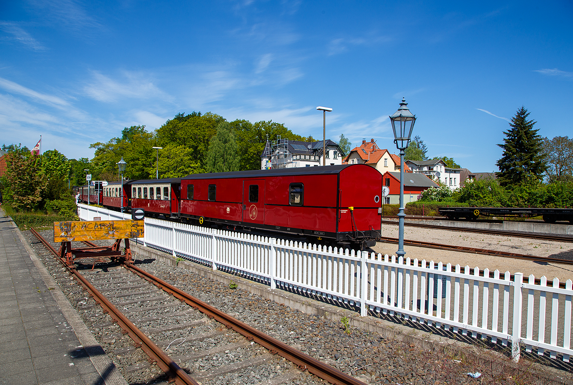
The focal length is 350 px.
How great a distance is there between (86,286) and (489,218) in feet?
90.5

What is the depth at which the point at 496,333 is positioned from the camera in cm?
440

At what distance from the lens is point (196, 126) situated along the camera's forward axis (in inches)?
2448

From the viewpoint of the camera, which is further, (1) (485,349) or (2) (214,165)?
(2) (214,165)

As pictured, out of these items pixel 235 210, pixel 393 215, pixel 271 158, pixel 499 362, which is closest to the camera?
pixel 499 362

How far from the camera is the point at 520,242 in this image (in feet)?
52.0

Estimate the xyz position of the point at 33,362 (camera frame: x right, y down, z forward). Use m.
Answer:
(-3.17, 2.13, 4.32)

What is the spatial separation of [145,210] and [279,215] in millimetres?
16400

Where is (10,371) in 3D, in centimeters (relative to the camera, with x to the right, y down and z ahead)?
(-325, 212, 407)

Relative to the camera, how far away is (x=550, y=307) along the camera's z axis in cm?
638

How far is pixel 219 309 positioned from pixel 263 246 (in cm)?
184

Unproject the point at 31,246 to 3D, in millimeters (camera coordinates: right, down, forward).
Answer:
(-10445, 2222, 14156)

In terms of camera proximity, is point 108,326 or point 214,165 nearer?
point 108,326

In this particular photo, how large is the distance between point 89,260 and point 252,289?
22.1ft

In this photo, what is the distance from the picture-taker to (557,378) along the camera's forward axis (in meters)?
3.70

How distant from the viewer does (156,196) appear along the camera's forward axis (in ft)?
78.0

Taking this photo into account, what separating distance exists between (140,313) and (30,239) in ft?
45.0

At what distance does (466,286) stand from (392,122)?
3901mm

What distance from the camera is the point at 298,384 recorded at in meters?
3.96

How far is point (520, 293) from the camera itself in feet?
13.8

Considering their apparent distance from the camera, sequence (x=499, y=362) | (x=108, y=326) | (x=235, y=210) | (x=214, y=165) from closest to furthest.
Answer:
(x=499, y=362) → (x=108, y=326) → (x=235, y=210) → (x=214, y=165)

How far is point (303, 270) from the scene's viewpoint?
689 cm

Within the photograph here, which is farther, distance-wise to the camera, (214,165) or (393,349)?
(214,165)
